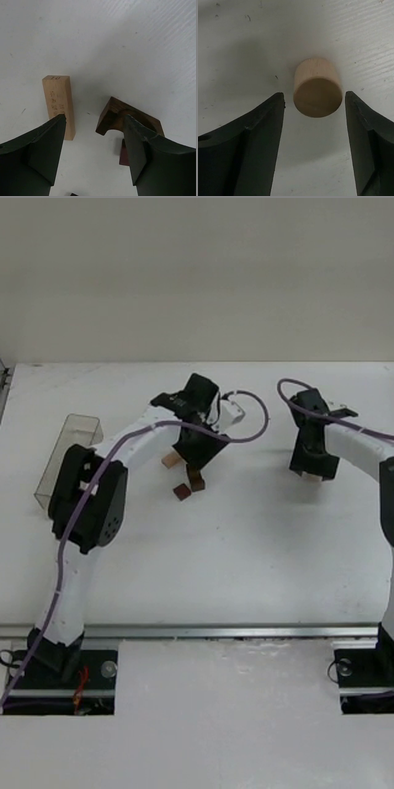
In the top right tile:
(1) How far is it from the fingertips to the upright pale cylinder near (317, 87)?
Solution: 2.7 cm.
